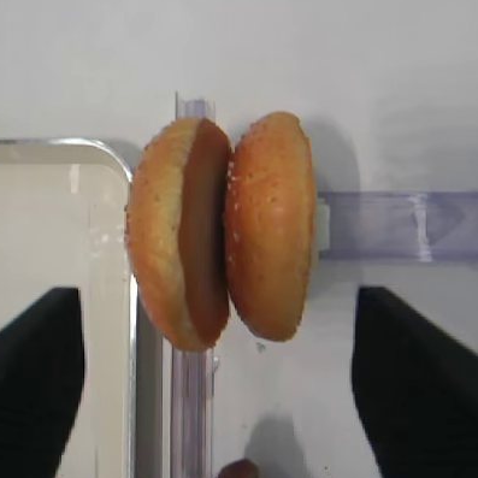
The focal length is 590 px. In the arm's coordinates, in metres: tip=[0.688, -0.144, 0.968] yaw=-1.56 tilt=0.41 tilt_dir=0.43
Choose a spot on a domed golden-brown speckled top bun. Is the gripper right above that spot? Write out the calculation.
Domed golden-brown speckled top bun: pixel (173, 229)
Where the gripper would land: (258, 273)
Error right in the picture ≈ -0.028 m
Error up in the picture ≈ 0.016 m
Picture right, in the arm's axes = (cos(yaw), sin(yaw)) = (cos(-1.56), sin(-1.56)) = (0.011, -1.000)
Picture up, in the arm's axes = (-sin(yaw), cos(yaw)) = (1.000, 0.011)
Move = error right · picture right + error up · picture up = -0.028 · (0.011, -1.000) + 0.016 · (1.000, 0.011) = (0.016, 0.028) m
Target = tip + move = (0.688, -0.144) + (0.016, 0.028) = (0.704, -0.116) m
Distance to move = √(0.016² + 0.028²) = 0.032 m
Lined up (within 0.02 m)? 0.032 ≥ 0.02, so no
